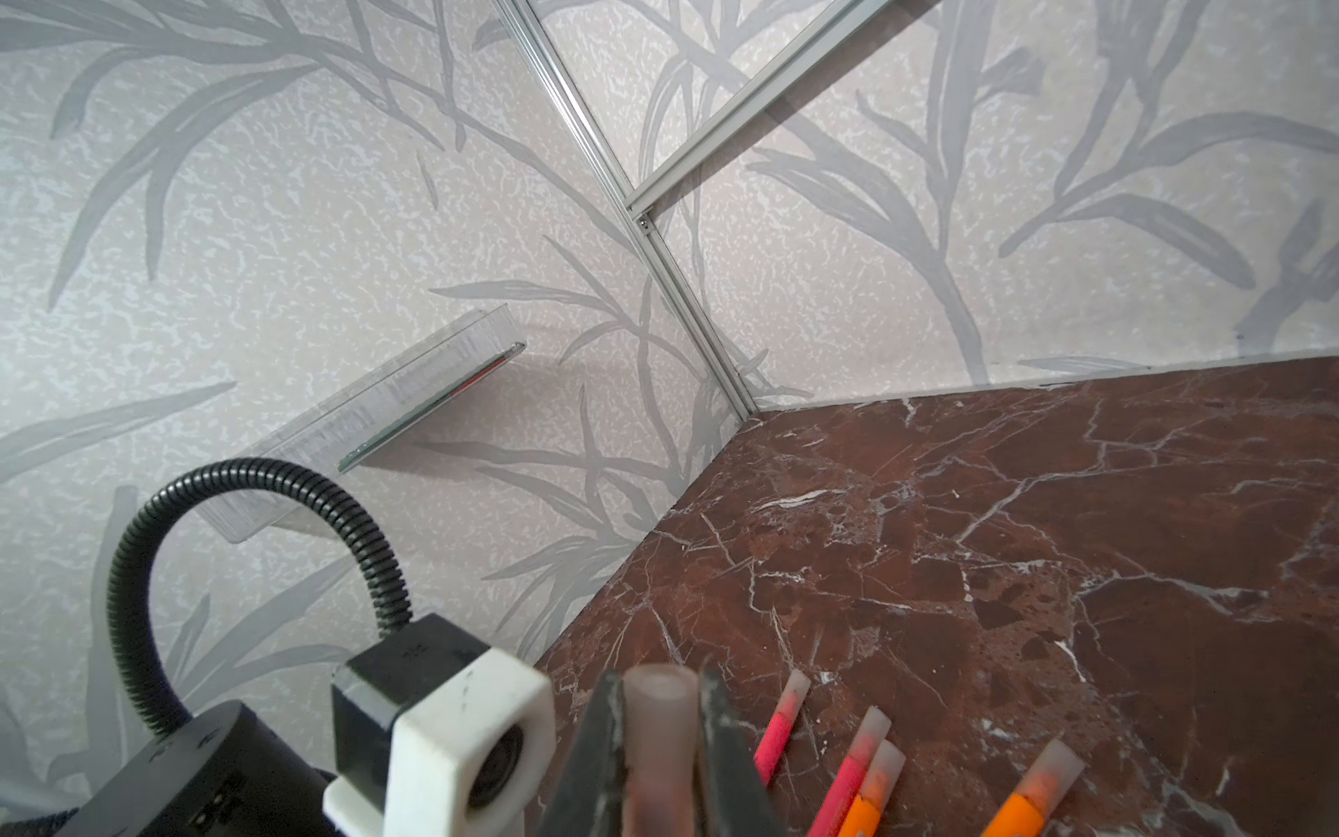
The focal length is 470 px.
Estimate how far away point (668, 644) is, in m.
0.503
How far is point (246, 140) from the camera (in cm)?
54.5
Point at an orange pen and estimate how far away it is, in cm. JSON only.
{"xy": [886, 768], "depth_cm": 28.9}
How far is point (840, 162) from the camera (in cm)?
53.2
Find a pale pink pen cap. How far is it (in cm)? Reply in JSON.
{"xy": [1048, 780], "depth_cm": 24.2}
